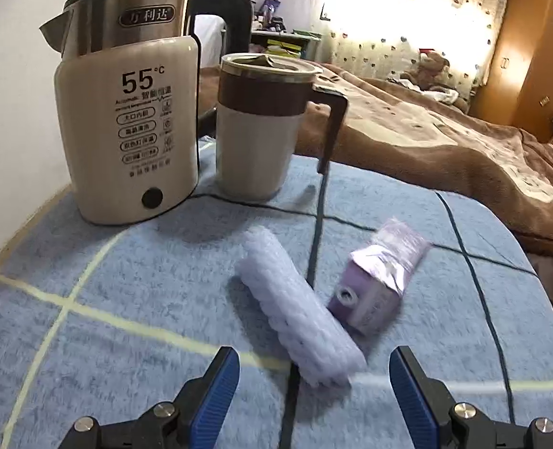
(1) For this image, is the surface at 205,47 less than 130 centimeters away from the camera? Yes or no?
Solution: no
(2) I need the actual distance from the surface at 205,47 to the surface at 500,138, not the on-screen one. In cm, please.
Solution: 204.6 centimeters
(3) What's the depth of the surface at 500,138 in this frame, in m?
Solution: 1.333 meters
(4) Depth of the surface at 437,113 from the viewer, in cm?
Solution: 141.4 centimeters
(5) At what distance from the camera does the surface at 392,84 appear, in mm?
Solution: 1486 millimeters
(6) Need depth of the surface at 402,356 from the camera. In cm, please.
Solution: 9.4 centimeters
